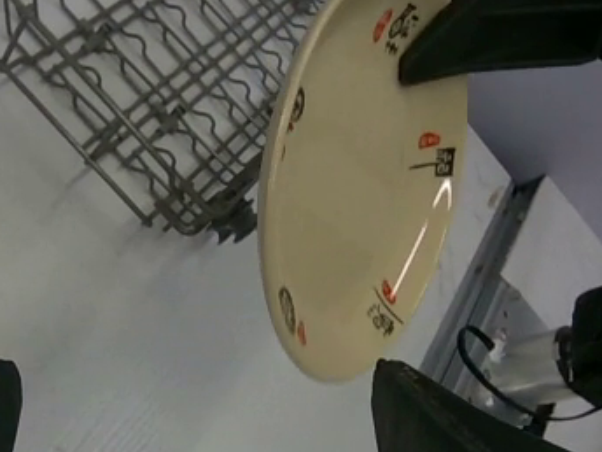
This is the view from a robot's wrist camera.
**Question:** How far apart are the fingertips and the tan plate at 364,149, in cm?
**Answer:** 15.5 centimeters

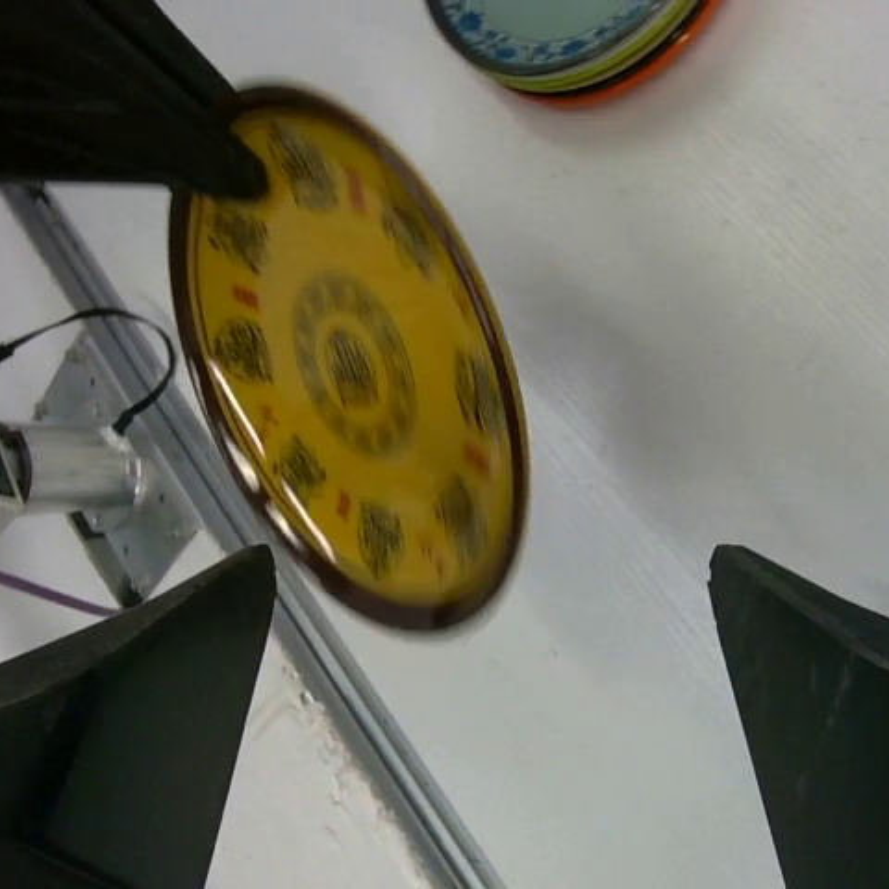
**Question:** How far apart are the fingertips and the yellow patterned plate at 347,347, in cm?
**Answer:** 9.4 centimeters

